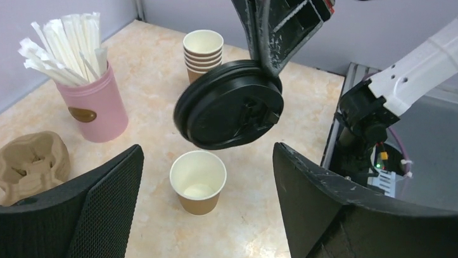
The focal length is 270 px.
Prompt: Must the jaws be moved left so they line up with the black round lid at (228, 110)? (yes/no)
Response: No

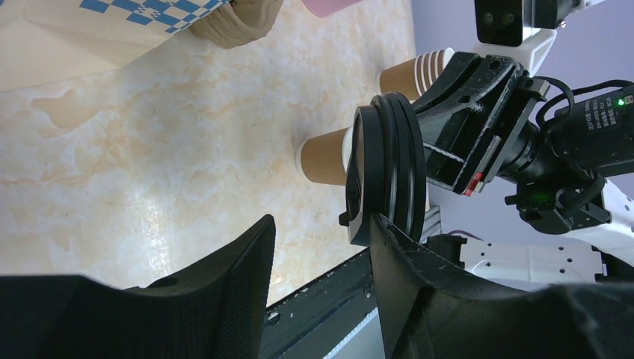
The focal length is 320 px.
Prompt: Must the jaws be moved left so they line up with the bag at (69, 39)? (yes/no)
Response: Yes

